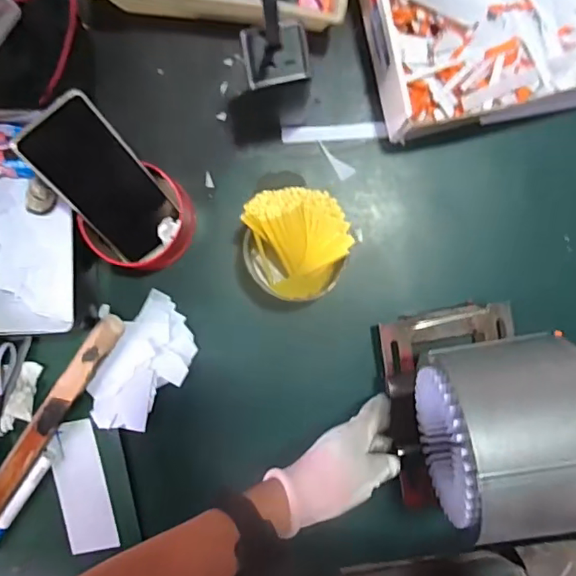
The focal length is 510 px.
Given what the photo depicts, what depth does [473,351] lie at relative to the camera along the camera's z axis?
0.413 meters

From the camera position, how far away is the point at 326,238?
19.15 inches

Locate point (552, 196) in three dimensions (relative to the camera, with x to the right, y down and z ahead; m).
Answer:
(0.273, -0.093, 0.557)

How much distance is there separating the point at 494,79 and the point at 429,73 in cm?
6.2

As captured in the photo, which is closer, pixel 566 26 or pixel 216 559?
pixel 216 559

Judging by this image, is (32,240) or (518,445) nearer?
(518,445)

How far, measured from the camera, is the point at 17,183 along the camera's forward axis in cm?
52.5

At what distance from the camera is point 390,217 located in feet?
1.825

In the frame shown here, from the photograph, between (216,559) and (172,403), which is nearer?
(216,559)

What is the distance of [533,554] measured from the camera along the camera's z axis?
1287 mm

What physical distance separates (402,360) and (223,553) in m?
0.264

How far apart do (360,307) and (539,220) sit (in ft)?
0.674

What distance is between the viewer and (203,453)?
0.564 m

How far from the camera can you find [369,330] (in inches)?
22.04

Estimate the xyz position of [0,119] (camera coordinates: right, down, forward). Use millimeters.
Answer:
(-294, -171, 522)

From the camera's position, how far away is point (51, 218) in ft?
1.737

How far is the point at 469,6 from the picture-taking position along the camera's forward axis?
1.690ft

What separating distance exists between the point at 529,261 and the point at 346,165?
219 millimetres

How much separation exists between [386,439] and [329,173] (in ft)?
0.942

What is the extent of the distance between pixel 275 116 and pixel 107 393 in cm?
35.1

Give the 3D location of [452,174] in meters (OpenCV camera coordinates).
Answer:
(0.169, -0.116, 0.551)
